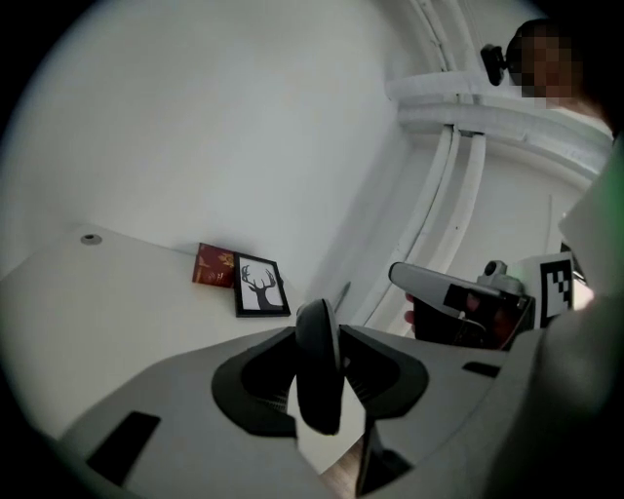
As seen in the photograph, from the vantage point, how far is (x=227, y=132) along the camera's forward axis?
1.102 ft

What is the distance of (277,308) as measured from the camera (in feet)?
1.230

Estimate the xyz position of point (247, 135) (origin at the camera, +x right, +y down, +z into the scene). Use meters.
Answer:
(-0.211, -0.363, 0.372)

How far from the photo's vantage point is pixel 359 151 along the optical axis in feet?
2.088

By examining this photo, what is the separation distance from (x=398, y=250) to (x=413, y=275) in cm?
61.7

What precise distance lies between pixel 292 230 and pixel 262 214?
14.4 cm

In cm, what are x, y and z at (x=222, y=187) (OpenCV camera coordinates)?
(-28.8, -19.9, 40.2)

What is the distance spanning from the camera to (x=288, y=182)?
1.704 feet

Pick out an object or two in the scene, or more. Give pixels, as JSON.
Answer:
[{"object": "dark computer mouse", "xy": [319, 381]}]

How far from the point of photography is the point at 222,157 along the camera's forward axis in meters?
0.363

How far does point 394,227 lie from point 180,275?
3.483ft

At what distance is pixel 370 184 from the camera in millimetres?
771

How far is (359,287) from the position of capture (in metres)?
0.951

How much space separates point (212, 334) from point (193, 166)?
0.450m

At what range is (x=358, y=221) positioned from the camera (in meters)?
0.834

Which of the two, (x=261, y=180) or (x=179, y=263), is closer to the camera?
(x=179, y=263)

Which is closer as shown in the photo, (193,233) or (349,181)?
(193,233)

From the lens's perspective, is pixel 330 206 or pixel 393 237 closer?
pixel 330 206
